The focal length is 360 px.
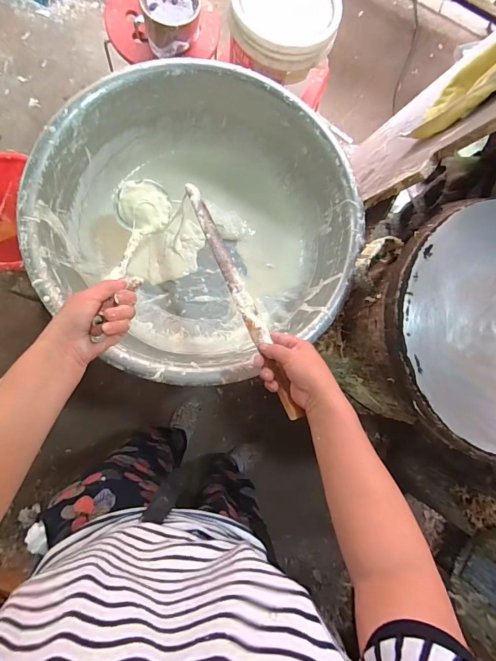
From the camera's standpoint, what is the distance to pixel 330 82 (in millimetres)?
1526

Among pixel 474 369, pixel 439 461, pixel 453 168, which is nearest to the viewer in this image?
pixel 474 369

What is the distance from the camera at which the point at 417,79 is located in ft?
5.197

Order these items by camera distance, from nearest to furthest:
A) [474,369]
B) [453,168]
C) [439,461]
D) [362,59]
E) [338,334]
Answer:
[474,369]
[338,334]
[453,168]
[439,461]
[362,59]

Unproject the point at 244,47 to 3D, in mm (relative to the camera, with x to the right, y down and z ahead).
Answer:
(-7, -600, 726)

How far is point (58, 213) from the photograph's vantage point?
0.646m

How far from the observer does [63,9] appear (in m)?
1.366

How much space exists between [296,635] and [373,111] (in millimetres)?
1842

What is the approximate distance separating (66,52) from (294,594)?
70.58 inches

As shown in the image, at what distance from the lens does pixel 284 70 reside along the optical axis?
2.454ft

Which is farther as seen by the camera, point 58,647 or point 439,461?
point 439,461

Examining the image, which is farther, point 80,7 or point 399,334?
point 80,7

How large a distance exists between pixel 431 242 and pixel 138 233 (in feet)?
1.453

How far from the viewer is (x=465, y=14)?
1.595m

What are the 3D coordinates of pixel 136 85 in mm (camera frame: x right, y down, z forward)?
(-202, -442, 623)

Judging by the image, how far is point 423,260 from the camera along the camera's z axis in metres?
0.506

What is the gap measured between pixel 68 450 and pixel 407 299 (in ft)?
3.889

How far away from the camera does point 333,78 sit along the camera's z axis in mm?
1525

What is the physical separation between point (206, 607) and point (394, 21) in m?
2.168

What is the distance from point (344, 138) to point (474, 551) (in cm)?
148.6

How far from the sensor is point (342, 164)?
0.661 meters

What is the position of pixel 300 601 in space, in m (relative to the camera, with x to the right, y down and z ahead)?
(0.043, 0.219, 0.300)

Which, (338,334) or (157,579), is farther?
(338,334)
